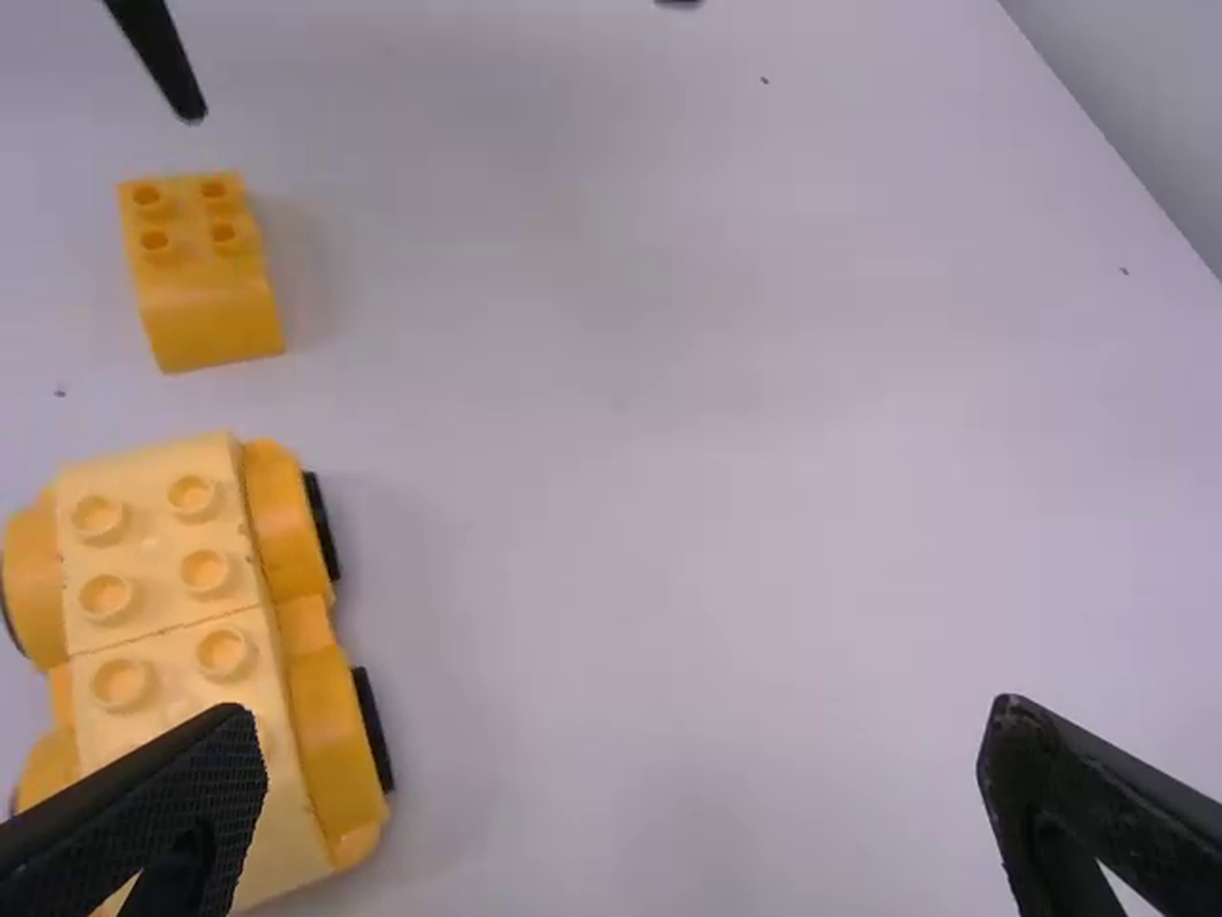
- Going by the picture, should the car be shifted left or right to make it less off-centre?
= right
- If the image is read out row by row starting from the top, is the car reached after the brick at column 201, row 287?
= yes
